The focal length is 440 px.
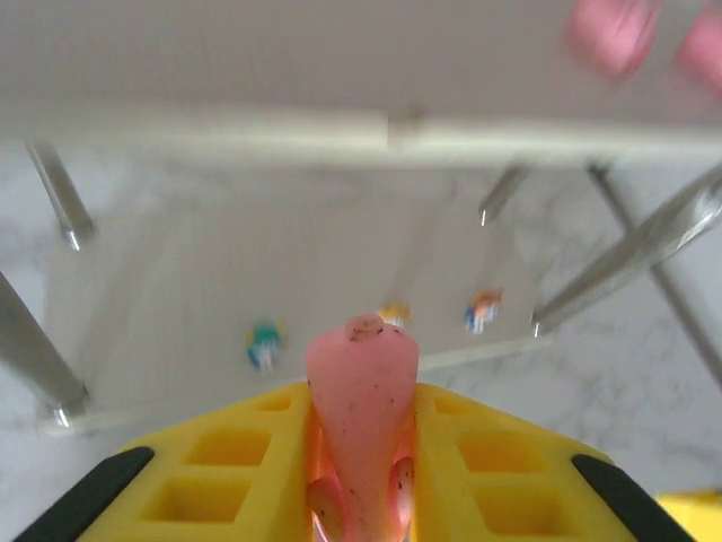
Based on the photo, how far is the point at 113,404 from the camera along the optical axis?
13.28 inches

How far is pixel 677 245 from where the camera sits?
13.90 inches

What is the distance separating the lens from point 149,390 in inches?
13.76

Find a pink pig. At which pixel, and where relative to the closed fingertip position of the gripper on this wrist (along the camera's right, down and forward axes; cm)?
[361, 384], offset (-0.1, -0.8, -1.3)

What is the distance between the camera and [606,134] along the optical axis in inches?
7.63

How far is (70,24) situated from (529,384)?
53.4 centimetres

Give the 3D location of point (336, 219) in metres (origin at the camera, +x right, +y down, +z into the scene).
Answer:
(-0.026, -0.055, 0.497)

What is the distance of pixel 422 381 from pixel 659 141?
1.134 ft

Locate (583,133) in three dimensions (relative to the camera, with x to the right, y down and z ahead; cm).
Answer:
(9.7, -5.8, 18.9)

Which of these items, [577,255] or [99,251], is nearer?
[99,251]

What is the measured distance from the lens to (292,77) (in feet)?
0.50

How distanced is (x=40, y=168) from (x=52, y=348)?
0.14 metres

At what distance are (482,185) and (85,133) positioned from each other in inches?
25.49

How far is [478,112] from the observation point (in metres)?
0.17

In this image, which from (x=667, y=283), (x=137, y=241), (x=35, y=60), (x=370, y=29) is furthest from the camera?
(x=667, y=283)

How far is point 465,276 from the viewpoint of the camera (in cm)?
50.4

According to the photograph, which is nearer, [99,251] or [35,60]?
[35,60]

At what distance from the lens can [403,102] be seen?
162mm
